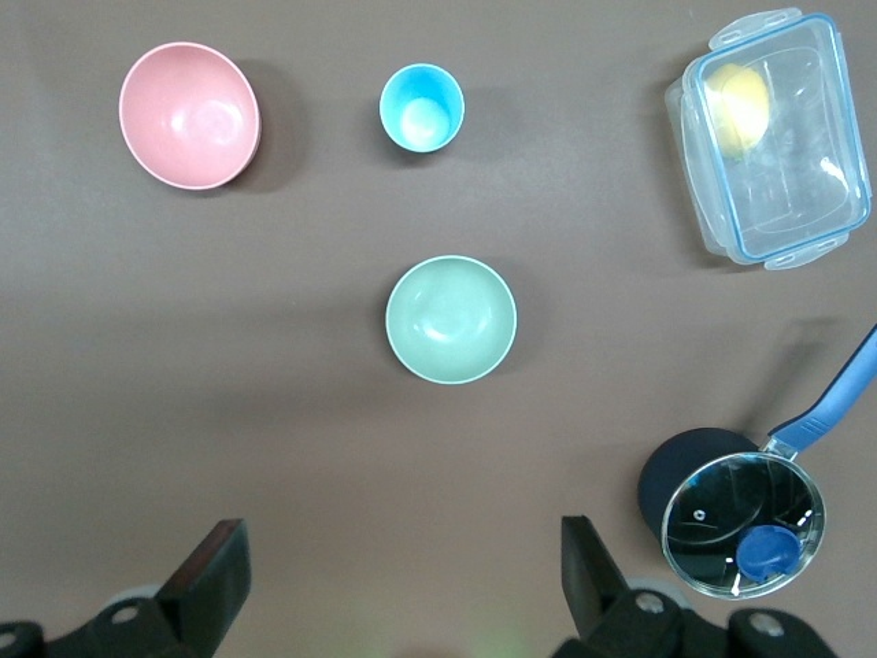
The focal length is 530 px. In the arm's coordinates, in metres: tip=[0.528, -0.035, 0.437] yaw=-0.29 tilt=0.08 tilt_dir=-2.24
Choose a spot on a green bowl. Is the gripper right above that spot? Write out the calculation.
Green bowl: at (452, 314)
Where the gripper would land: (439, 312)
Error right in the picture ≈ 0.015 m
Error up in the picture ≈ -0.002 m
Picture right, in the arm's axes = (cos(yaw), sin(yaw)) = (cos(-0.29), sin(-0.29)) = (0.958, -0.286)
Picture up, in the arm's axes = (-sin(yaw), cos(yaw)) = (0.286, 0.958)
Move = error right × picture right + error up × picture up = 0.015 × (0.958, -0.286) + (-0.002) × (0.286, 0.958) = (0.014, -0.006) m
Goal = tip + move = (0.528, -0.035) + (0.014, -0.006) = (0.542, -0.041) m
Distance to move = √(0.014² + (-0.006)²) = 0.015 m
Lined up (within 0.02 m)? 0.015 < 0.02, so yes
